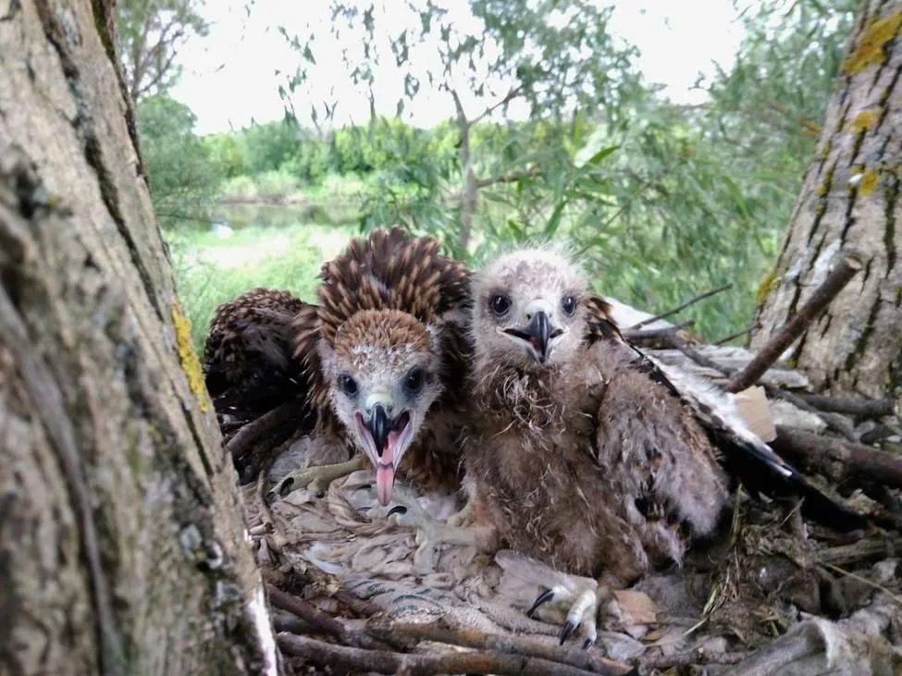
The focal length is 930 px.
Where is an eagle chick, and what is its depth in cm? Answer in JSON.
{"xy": [587, 436], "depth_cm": 52.0}
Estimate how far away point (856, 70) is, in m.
0.72
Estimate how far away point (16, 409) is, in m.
0.28
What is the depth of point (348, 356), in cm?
51.7
